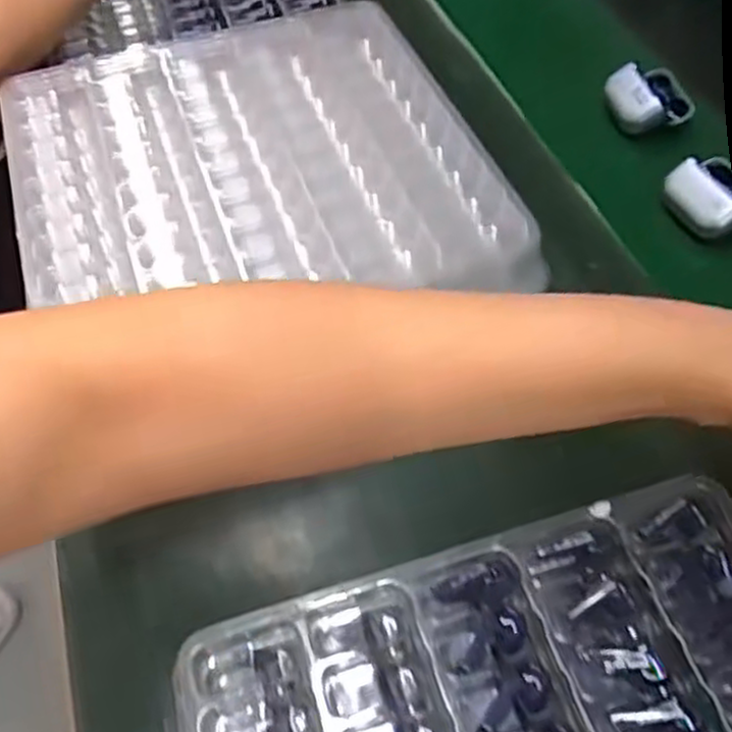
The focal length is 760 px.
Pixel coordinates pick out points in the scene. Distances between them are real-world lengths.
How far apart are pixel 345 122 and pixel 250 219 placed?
0.107m

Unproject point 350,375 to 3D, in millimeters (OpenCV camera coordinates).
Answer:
(-5, 3, 250)

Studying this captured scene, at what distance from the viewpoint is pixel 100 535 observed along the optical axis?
394 mm

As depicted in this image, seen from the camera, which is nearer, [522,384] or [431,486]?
[522,384]

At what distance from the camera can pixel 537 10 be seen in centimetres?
73.8

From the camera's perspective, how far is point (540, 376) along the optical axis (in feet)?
0.820

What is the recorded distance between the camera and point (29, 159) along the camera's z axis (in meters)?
0.434

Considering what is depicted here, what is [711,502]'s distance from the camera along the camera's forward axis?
1.095 ft

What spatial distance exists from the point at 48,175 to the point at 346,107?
18.1 centimetres

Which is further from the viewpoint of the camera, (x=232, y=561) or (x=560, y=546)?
(x=232, y=561)

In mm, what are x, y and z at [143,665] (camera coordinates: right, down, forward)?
(-115, 154, 389)

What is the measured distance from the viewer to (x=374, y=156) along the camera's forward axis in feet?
1.476

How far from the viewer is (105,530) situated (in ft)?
1.296

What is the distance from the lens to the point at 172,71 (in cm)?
47.9

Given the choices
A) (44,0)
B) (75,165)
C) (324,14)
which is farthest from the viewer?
(44,0)

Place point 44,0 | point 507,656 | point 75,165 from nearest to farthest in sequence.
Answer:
point 507,656 → point 75,165 → point 44,0

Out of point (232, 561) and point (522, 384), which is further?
point (232, 561)

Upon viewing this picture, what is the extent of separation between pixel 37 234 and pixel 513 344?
0.270 m

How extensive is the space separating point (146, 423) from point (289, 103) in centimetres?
29.3

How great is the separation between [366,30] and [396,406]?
0.346 meters

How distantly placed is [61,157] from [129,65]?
90mm

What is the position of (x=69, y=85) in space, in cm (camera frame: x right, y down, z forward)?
(-18.9, -17.9, 48.3)

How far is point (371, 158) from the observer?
45.2 centimetres
